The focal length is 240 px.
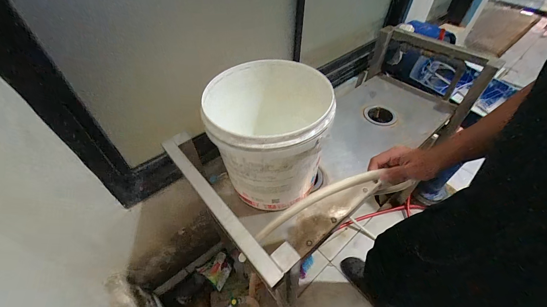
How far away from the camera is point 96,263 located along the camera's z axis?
0.758 meters

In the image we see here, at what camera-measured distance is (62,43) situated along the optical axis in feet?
1.797

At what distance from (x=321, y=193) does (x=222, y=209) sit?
19.6cm

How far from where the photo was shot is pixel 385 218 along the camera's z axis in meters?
1.409

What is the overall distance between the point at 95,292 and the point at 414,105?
4.298 ft

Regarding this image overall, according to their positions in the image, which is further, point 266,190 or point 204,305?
point 204,305

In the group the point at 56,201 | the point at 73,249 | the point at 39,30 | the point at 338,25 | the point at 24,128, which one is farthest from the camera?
the point at 338,25

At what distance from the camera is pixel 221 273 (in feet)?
3.947

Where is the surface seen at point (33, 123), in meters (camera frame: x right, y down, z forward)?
(-0.447, -0.056, 0.452)

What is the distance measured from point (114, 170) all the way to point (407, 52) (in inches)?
48.63

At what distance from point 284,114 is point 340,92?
19.37 inches

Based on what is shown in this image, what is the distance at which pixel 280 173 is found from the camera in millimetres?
551

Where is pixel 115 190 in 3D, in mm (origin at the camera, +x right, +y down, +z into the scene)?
(-431, 101, 660)

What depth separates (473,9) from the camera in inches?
73.62

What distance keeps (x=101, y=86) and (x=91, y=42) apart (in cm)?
17.6

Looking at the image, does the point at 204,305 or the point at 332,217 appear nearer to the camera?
the point at 332,217

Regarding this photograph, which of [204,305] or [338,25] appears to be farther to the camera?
[204,305]

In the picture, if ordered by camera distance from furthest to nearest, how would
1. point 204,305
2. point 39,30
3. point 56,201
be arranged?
point 204,305, point 56,201, point 39,30

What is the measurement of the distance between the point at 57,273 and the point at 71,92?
510 mm

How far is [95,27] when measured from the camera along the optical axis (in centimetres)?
48.6

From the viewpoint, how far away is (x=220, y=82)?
0.609 metres

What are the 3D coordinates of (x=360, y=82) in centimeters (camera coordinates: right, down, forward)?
(42.9, -35.2, 119.3)

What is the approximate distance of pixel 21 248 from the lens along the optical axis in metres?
0.579
